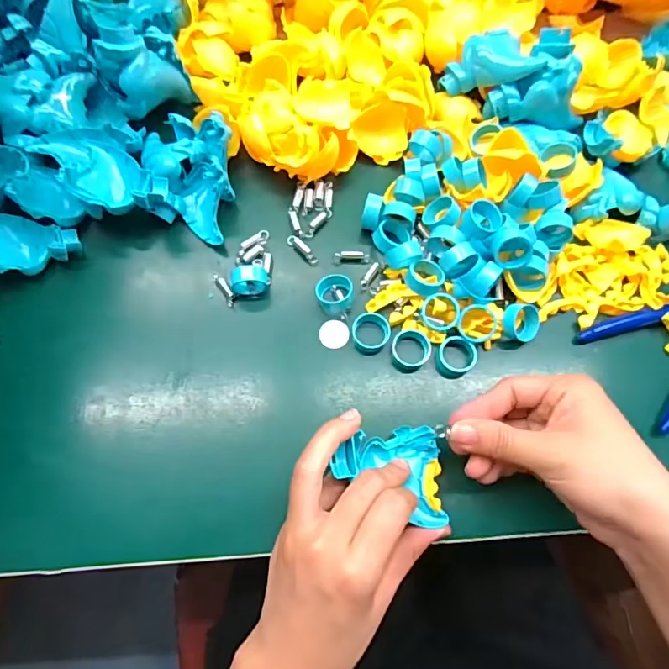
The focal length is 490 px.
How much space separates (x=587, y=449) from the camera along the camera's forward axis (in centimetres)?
25.1

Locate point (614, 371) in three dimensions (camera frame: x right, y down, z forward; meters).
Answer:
(0.193, 0.026, 0.334)

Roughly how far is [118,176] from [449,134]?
24.4 cm

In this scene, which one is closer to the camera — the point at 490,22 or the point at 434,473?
the point at 434,473

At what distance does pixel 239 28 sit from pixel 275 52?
2.37 inches

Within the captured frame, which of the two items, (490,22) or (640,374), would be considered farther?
(490,22)

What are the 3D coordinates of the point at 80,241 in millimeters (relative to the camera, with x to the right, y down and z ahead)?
(-183, -67, 350)

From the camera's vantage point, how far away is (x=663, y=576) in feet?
0.799

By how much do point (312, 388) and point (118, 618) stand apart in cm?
87.2

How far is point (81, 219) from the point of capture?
0.353m

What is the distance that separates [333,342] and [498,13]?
0.982 ft

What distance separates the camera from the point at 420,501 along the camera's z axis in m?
0.288

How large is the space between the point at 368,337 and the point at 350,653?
186mm

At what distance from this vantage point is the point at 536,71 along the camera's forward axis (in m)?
0.361

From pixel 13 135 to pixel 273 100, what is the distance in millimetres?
194

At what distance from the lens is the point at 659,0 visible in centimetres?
41.5

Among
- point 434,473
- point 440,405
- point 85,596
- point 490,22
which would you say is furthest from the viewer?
point 85,596

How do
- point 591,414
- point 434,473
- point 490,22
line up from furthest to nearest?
point 490,22, point 434,473, point 591,414

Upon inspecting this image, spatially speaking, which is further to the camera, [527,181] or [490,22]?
[490,22]

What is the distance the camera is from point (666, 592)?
0.246 meters

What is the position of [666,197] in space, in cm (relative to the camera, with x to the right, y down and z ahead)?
(27.0, -11.2, 39.4)

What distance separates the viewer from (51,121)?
0.364 meters

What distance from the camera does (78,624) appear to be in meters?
0.893
